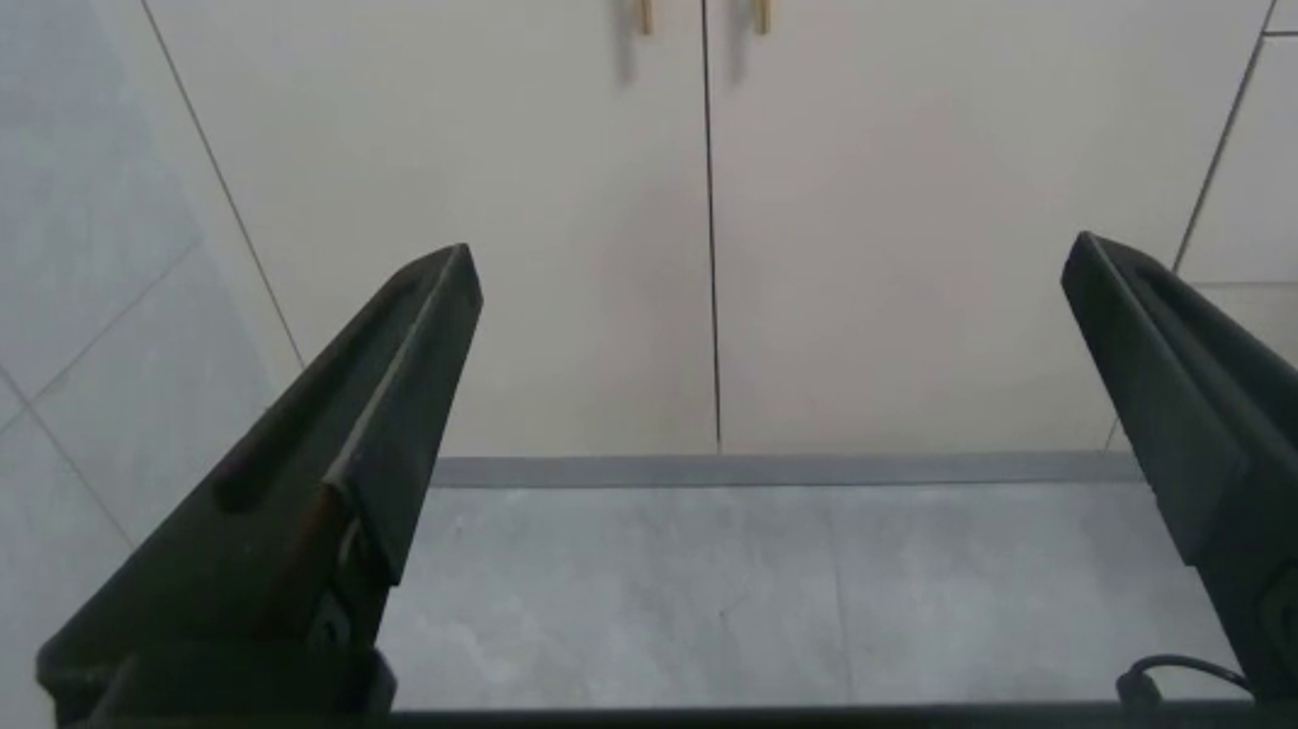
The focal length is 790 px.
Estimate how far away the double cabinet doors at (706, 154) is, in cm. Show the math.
Actual size: about 79.9 cm
Opposite edges: (215, 154), (1211, 154)
Size in the image = 1211 - 215 = 996 px
Depth = focal length * actual size / size in the image = 790 * 79.9 / 996 = 63.4 cm
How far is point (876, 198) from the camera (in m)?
0.658
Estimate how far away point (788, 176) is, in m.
0.644
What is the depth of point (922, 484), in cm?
94.5
